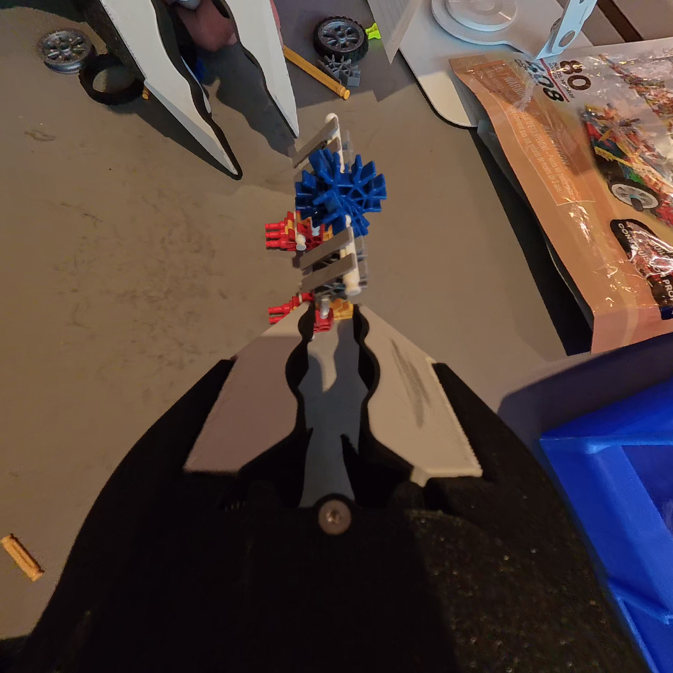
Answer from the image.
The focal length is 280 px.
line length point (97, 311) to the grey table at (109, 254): 38 mm
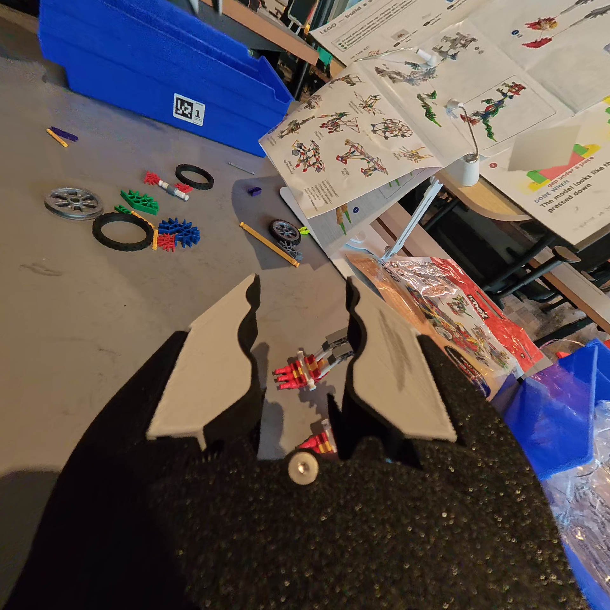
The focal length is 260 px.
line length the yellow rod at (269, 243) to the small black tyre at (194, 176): 141 mm
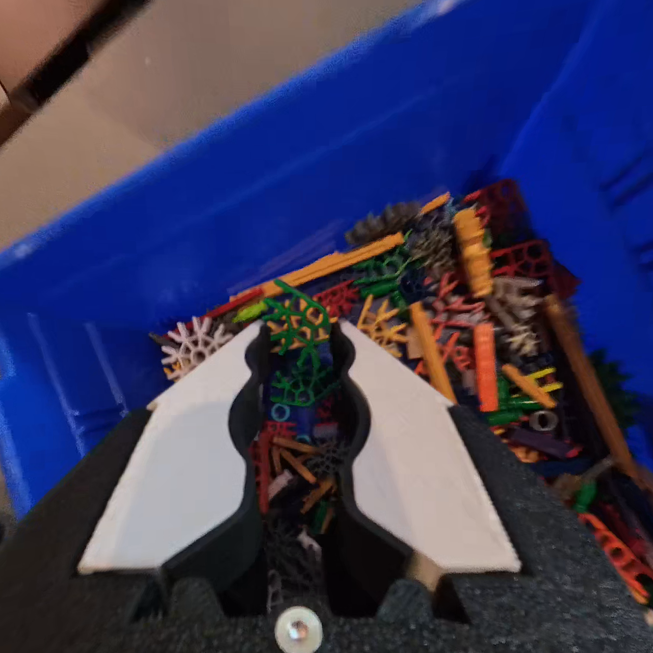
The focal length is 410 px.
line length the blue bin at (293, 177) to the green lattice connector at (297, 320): 48 mm
